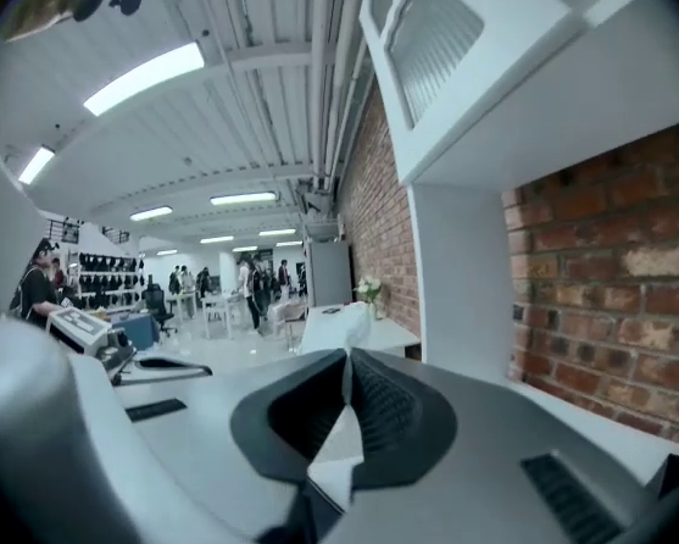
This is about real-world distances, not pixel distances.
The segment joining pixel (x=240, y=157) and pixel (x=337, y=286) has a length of 233 centimeters.
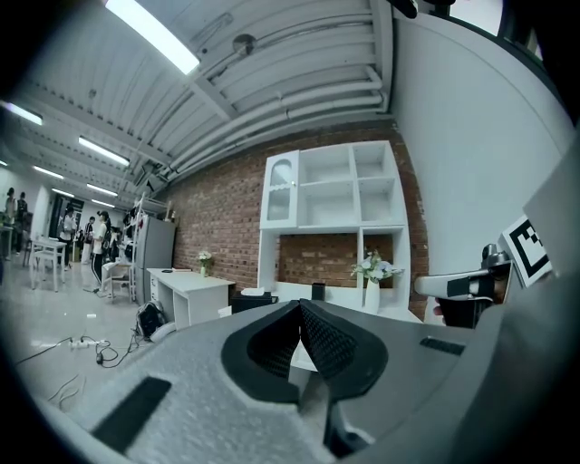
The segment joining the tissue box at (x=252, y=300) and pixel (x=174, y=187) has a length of 330 centimeters.
